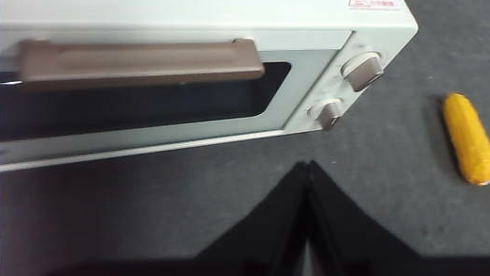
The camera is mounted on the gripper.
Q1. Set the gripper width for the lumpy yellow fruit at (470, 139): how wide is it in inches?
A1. 1.8

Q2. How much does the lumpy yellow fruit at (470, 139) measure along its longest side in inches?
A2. 5.3

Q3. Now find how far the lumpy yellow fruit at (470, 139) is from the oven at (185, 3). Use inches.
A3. 16.4

